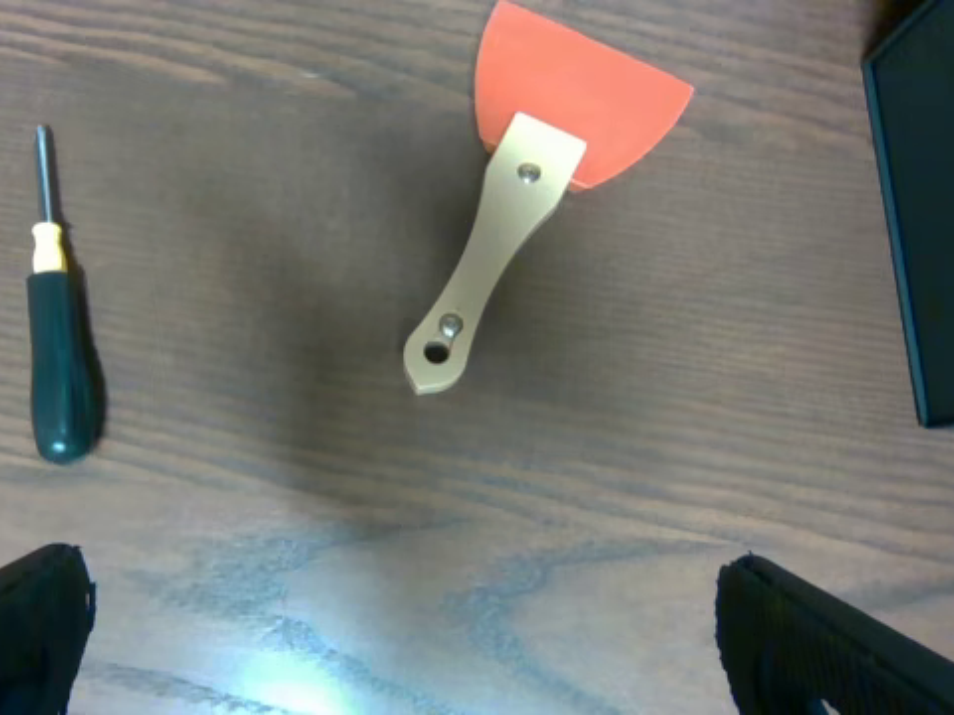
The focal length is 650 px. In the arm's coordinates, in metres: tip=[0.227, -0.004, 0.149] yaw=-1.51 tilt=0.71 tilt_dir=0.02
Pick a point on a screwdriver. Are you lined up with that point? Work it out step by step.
Screwdriver: at (66, 368)
Where the gripper would land, going straight down: (386, 548)
Error right in the image ≈ -0.125 m
Error up in the image ≈ 0.066 m
Image right, in the arm's axes = (cos(yaw), sin(yaw)) = (cos(-1.51), sin(-1.51)) = (0.061, -0.998)
Image up, in the arm's axes = (-sin(yaw), cos(yaw)) = (0.998, 0.061)
Move = error right × image right + error up × image up = -0.125 × (0.061, -0.998) + 0.066 × (0.998, 0.061) = (0.058, 0.129) m
Goal = tip + move = (0.227, -0.004) + (0.058, 0.129) = (0.285, 0.125) m
Length of the move = √(0.058² + 0.129²) = 0.141 m
Lined up (within 0.02 m)? 0.141 ≥ 0.02, so no
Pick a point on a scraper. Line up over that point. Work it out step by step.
Scraper: at (577, 108)
Where the gripper would land, going straight down: (386, 548)
Error right in the image ≈ 0.080 m
Error up in the image ≈ 0.190 m
Image right, in the arm's axes = (cos(yaw), sin(yaw)) = (cos(-1.51), sin(-1.51)) = (0.061, -0.998)
Image up, in the arm's axes = (-sin(yaw), cos(yaw)) = (0.998, 0.061)
Move = error right × image right + error up × image up = 0.080 × (0.061, -0.998) + 0.190 × (0.998, 0.061) = (0.195, -0.068) m
Goal = tip + move = (0.227, -0.004) + (0.195, -0.068) = (0.422, -0.072) m
Length of the move = √(0.195² + (-0.068)²) = 0.207 m
Lined up already (within 0.02 m)? 0.207 ≥ 0.02, so no
